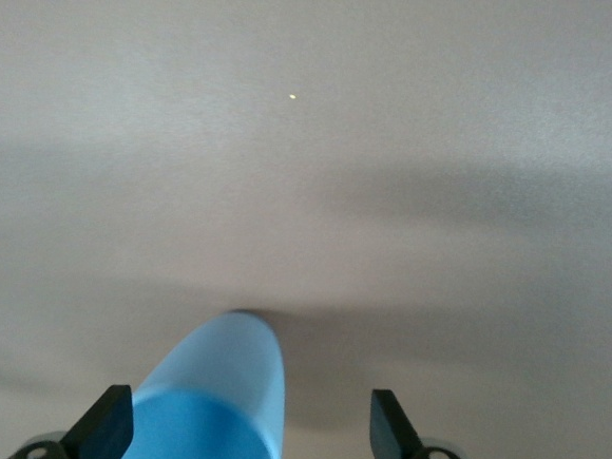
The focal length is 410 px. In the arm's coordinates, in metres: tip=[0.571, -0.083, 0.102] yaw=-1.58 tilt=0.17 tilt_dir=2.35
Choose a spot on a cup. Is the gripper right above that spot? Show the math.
Cup: at (205, 448)
Going straight down, the gripper lands at: (281, 317)
Offset right in the picture ≈ -0.036 m
Offset up in the picture ≈ -0.056 m
Picture right, in the arm's axes = (cos(yaw), sin(yaw)) = (cos(-1.58), sin(-1.58)) = (-0.009, -1.000)
Picture up, in the arm's axes = (-sin(yaw), cos(yaw)) = (1.000, -0.009)
Move = offset right × picture right + offset up × picture up = -0.036 × (-0.009, -1.000) + (-0.056) × (1.000, -0.009) = (-0.056, 0.037) m
Goal = tip + move = (0.571, -0.083) + (-0.056, 0.037) = (0.515, -0.046) m
Distance to move = √((-0.056)² + 0.037²) = 0.067 m
Lined up (within 0.02 m)? 0.067 ≥ 0.02, so no
